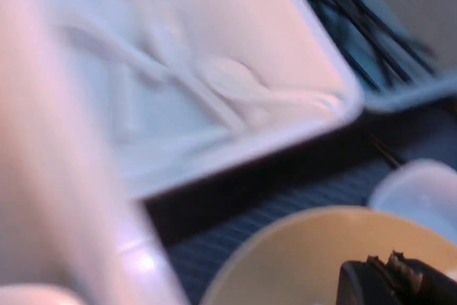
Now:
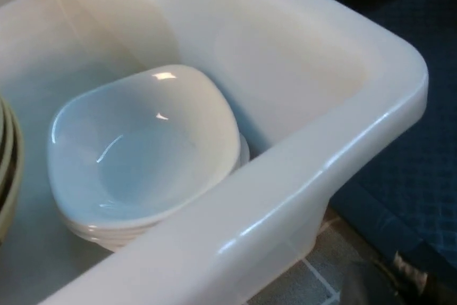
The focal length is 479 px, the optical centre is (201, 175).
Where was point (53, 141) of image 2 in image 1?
out of view
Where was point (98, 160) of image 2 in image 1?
out of view
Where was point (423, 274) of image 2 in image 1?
on the gripper
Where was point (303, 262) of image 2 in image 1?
out of view
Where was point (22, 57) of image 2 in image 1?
out of view
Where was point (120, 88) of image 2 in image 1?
out of view
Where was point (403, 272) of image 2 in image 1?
on the gripper
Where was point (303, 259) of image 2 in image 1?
out of view
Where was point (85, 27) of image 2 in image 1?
out of view
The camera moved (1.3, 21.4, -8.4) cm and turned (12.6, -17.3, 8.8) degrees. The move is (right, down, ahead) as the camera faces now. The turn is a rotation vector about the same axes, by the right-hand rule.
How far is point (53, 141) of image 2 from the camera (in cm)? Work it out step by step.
Same point in image 1: out of view, so can't triangulate
Estimated depth ≈ 31.9 cm
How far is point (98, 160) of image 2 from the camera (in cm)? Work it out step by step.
Same point in image 1: out of view, so can't triangulate
Estimated depth ≈ 32.6 cm
